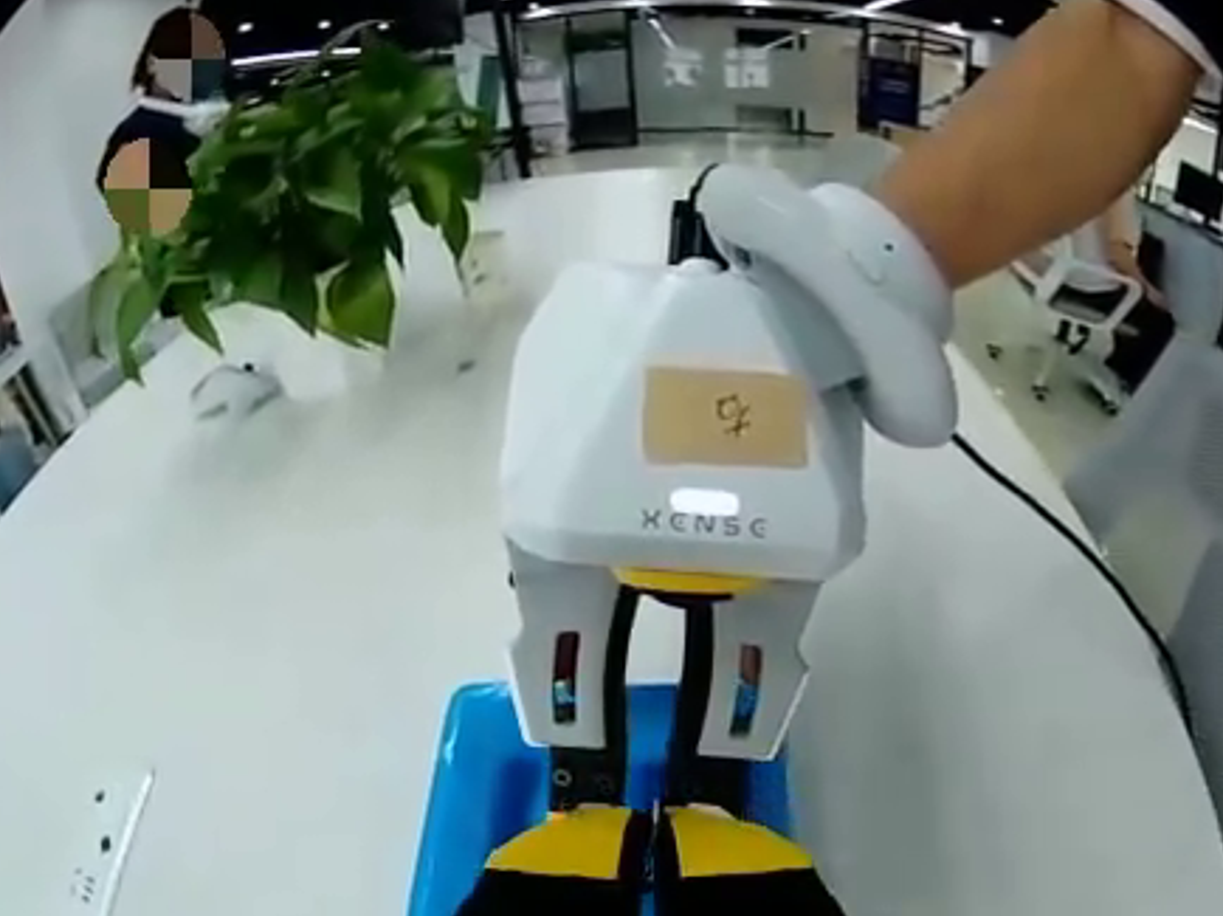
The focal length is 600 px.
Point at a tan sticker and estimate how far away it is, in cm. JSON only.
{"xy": [722, 415], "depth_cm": 8.7}
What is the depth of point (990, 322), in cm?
226.8
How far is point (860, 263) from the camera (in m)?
0.087
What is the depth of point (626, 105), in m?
4.885
